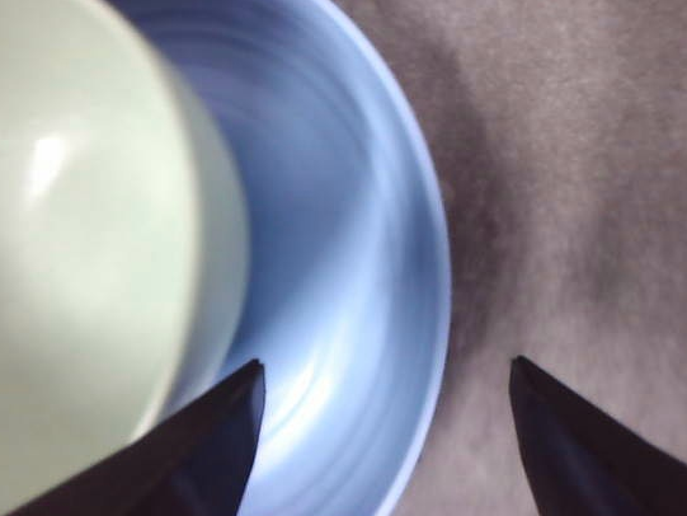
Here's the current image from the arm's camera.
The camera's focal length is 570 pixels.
Horizontally speaking, is the bowl at pixel (x=57, y=256) right of the tool tip? Yes or no?
=> No.
What's the z-distance of the bowl at pixel (x=57, y=256) from the camera? Tell me briefly.
=> I'd estimate 195 millimeters.
